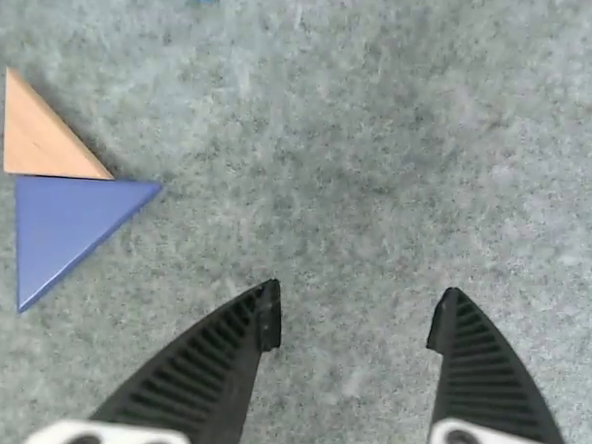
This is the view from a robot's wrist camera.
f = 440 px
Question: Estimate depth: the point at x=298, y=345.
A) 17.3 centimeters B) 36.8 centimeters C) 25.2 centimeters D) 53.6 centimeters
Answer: A) 17.3 centimeters

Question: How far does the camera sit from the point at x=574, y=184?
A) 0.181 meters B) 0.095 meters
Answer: A) 0.181 meters

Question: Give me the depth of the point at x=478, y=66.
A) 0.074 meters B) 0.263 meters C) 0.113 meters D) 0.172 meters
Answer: D) 0.172 meters

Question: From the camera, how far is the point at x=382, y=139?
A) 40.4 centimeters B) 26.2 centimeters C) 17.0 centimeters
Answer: C) 17.0 centimeters

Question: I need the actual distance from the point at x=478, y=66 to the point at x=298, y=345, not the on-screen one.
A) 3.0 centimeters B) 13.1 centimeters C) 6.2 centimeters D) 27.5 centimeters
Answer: B) 13.1 centimeters

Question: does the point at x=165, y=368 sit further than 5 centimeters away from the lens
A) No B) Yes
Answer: B) Yes

